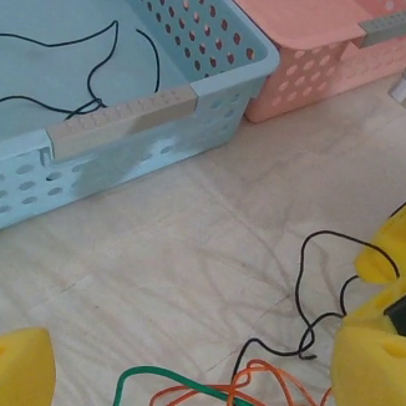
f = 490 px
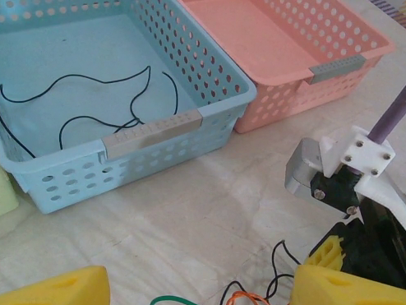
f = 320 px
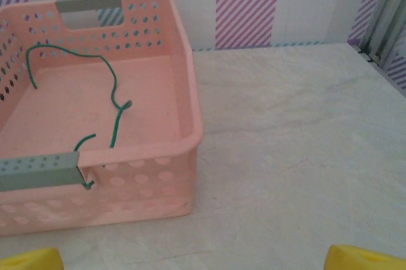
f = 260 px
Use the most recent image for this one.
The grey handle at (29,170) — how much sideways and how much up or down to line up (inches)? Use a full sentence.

To aim the arm at the grey handle at (29,170), jog it 3.1 inches to the left and 0.5 inches up.

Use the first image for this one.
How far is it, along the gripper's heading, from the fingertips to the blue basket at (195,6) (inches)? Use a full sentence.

Looking down the gripper's axis, the fingertips are behind the blue basket at (195,6) by 11.2 inches.

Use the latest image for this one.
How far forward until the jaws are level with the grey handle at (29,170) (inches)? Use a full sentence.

Ignoring sideways offset, the grey handle at (29,170) is ahead of the fingertips along the tool axis by 1.7 inches.

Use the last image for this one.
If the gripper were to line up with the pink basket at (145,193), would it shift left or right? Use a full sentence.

The pink basket at (145,193) is positioned to the gripper's left.

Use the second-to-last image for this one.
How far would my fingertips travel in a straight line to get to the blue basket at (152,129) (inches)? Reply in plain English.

Distance from the fingertips to the blue basket at (152,129): 6.3 inches.

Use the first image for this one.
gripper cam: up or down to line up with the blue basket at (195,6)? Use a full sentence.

To point straight at the blue basket at (195,6), the robot's hand shifts in its camera picture up.

